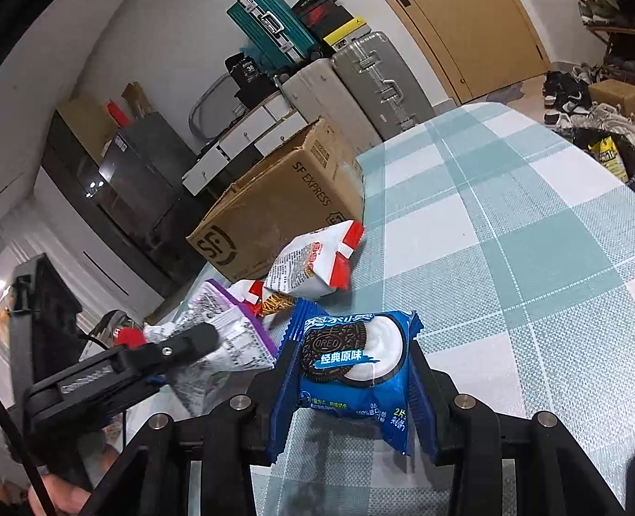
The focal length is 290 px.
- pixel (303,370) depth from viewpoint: 10 centimetres
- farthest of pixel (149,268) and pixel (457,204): pixel (149,268)
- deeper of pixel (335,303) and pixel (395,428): pixel (335,303)
